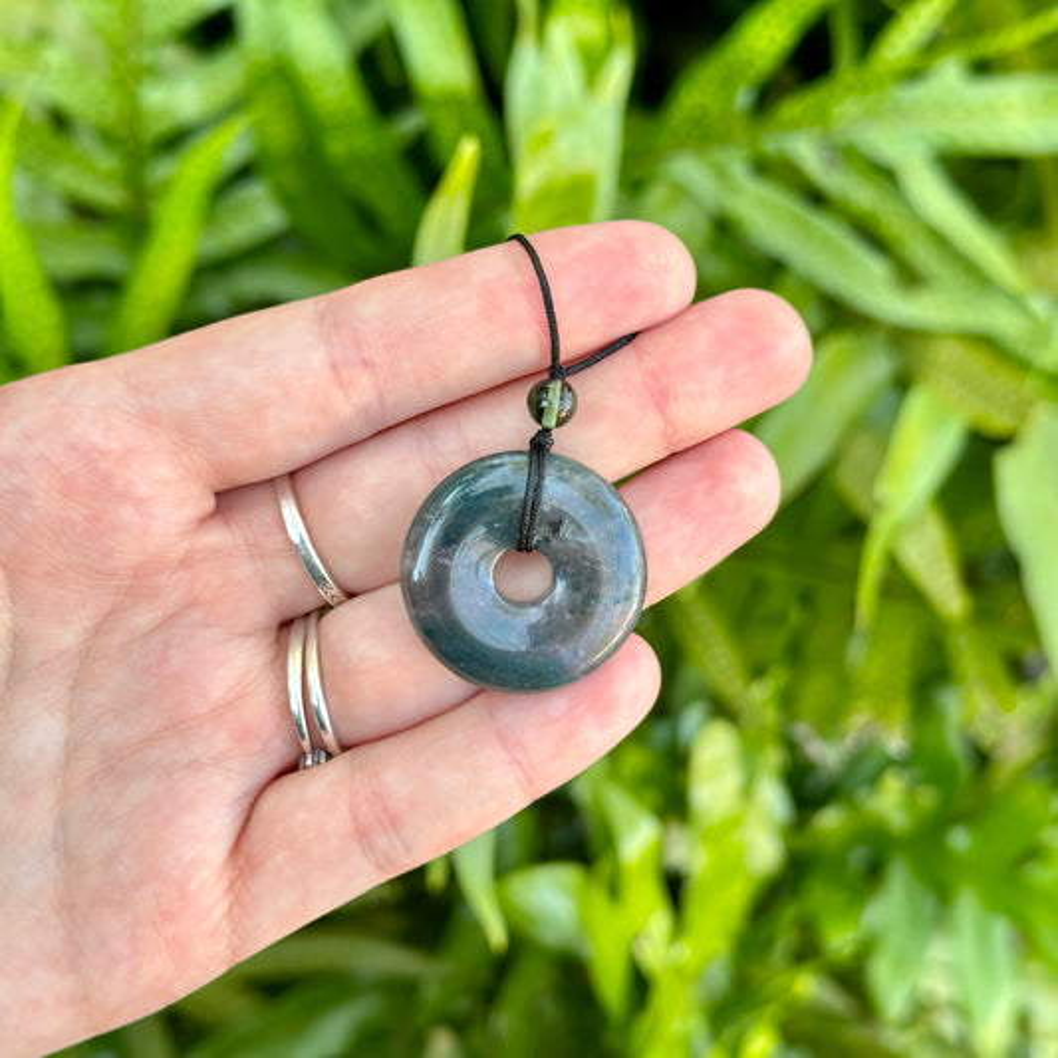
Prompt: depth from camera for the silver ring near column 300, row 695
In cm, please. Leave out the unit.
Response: 20.7

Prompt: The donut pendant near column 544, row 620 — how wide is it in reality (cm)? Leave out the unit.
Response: 3.0

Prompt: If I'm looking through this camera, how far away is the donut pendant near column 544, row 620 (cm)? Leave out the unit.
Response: 20.3

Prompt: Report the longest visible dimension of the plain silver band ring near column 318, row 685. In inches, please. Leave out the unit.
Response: 0.7

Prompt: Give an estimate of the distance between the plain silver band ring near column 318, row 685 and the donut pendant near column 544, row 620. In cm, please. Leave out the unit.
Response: 3.0

